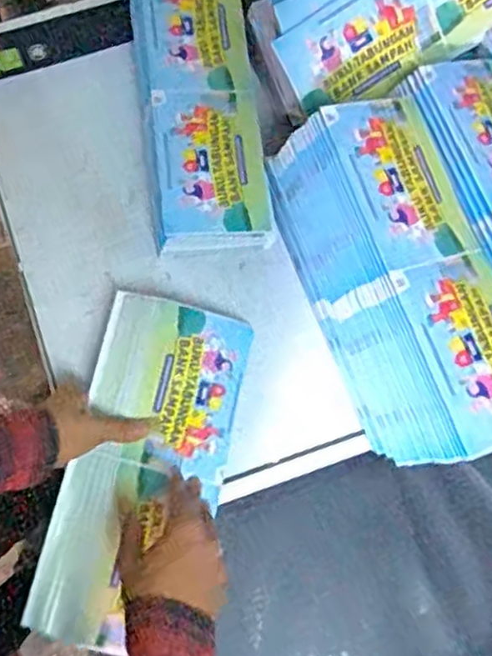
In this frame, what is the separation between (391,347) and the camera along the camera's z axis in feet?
1.887

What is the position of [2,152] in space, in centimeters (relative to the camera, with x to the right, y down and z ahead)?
(-26.5, -19.2, 68.9)

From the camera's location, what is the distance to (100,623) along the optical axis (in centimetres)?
56.7

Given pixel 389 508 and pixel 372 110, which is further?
pixel 389 508

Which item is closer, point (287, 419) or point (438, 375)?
point (438, 375)

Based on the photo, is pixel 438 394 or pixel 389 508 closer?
pixel 438 394

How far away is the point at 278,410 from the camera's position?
0.675m

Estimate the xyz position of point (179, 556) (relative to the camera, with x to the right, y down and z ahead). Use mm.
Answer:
(-51, 168, 497)

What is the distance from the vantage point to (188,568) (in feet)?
1.618

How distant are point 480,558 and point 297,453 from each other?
0.193 metres

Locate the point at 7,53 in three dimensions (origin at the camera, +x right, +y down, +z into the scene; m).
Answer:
(-0.273, -0.315, 0.720)

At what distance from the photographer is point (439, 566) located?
26.00 inches

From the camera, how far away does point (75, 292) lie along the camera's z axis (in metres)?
0.667

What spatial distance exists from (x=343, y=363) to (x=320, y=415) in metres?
0.060

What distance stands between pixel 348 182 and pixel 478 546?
1.201 feet

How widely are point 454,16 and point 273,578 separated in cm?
57.4

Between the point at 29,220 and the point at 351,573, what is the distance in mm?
477

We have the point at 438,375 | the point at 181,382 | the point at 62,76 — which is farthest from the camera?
the point at 62,76

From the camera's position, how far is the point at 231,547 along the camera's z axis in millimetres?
646

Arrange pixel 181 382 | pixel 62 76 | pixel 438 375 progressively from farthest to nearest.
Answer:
pixel 62 76 > pixel 181 382 > pixel 438 375

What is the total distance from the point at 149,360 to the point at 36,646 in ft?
0.851

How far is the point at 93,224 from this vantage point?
0.687 meters

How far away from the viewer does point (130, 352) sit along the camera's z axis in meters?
0.618
